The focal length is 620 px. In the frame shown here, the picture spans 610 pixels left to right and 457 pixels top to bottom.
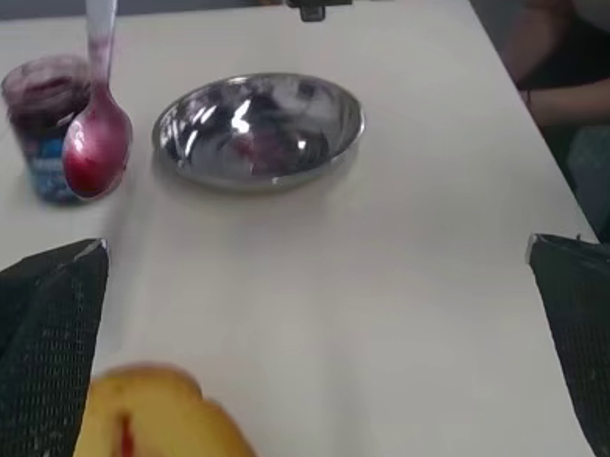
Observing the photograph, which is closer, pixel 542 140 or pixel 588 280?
pixel 588 280

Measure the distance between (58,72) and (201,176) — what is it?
0.103 meters

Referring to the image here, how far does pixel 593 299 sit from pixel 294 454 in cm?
18.3

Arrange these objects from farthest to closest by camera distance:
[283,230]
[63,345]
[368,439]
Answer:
1. [283,230]
2. [368,439]
3. [63,345]

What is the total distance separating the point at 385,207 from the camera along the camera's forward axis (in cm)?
35.7

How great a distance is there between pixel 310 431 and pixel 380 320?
66 millimetres

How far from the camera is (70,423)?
0.085 meters

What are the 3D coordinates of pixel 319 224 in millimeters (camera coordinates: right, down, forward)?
(8, -3, 348)

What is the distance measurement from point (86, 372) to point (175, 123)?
33.3cm

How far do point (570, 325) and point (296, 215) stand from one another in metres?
0.272

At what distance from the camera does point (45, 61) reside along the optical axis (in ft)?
1.166

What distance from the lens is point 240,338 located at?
0.288 meters

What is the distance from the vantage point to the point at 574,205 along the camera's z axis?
1.150 feet

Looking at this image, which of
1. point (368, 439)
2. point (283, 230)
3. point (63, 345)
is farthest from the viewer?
point (283, 230)

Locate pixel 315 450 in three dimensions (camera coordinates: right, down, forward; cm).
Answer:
(0.4, 8.6, 24.4)

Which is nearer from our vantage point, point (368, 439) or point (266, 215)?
point (368, 439)

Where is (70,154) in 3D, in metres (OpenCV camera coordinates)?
(-0.130, -0.041, 0.332)

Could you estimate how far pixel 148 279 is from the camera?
0.322 m

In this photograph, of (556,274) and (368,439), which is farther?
(368,439)

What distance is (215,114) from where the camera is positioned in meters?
0.426

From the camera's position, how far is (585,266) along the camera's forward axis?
0.279 feet

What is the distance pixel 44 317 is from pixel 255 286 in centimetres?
24.1

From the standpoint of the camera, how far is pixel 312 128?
0.413 meters
